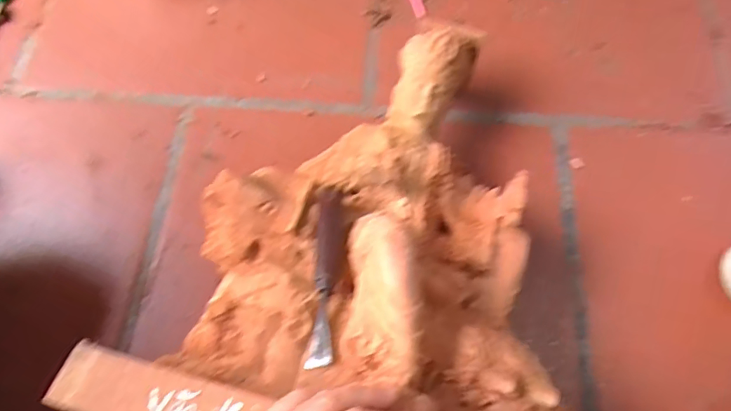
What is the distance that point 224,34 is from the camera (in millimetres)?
723

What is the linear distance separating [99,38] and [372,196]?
0.507 metres

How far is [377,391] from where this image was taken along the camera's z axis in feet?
1.004

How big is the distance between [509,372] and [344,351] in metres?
0.137

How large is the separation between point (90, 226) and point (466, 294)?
0.469 metres

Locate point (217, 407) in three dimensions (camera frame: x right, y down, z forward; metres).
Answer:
(-0.095, 0.129, 0.317)

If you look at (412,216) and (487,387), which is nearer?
(487,387)

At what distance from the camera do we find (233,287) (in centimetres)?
43.5

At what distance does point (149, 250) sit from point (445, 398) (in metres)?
0.405

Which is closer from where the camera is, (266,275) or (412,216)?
(266,275)

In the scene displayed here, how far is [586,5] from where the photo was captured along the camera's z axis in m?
0.743

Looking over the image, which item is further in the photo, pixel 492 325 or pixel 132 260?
pixel 132 260

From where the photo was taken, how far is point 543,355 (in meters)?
0.553

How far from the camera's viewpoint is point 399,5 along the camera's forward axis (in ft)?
2.512

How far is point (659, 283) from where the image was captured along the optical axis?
0.572 meters

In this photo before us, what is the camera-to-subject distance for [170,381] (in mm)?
323

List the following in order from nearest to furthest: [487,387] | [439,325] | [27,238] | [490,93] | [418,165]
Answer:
[487,387] → [439,325] → [418,165] → [27,238] → [490,93]

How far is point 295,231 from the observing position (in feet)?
1.504

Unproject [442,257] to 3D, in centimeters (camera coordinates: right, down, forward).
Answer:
(7.5, 5.0, 48.3)

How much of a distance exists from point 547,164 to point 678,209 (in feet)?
0.527

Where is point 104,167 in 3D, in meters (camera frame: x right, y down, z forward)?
(-0.338, -0.049, 0.643)

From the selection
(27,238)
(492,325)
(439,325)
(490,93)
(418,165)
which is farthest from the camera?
(490,93)

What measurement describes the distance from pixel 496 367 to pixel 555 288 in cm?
22.3
